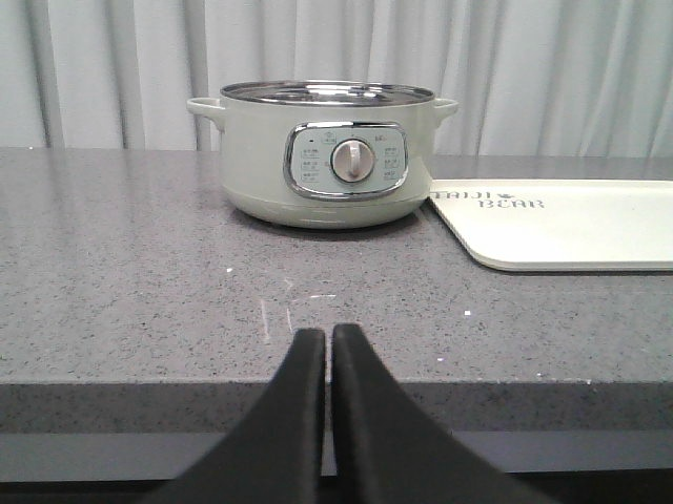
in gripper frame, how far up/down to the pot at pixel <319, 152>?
Down by 4 centimetres.

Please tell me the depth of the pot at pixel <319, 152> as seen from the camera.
48 centimetres.

